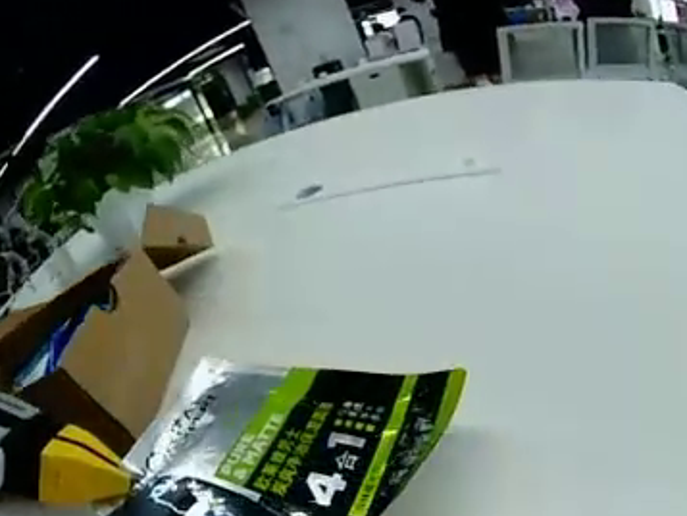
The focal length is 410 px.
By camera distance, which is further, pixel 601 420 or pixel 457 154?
pixel 457 154

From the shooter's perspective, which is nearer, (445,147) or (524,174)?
(524,174)

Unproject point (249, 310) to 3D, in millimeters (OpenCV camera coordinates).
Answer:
(-79, 43, 332)

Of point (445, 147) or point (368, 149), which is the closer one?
point (445, 147)

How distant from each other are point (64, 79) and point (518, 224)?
5976 mm

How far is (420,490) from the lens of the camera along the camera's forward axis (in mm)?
147

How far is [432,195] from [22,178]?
685.9cm

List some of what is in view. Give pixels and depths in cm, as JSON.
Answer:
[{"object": "broad white table", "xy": [639, 249], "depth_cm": 22.9}, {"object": "potted plant", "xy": [101, 156], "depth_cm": 65.2}]

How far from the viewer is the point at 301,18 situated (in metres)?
4.95

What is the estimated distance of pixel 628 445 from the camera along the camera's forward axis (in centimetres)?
12.6

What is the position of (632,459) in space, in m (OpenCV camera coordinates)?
(0.119, 0.074, 0.120)

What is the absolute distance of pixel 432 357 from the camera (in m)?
0.21

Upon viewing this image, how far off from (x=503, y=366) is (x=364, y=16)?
6.54 m

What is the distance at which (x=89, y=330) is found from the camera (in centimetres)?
22.5

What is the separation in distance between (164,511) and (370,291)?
7.81 inches

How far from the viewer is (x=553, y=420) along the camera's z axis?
15.2 centimetres

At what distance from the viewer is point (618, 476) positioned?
0.12 m

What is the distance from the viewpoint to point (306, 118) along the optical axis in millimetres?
4629
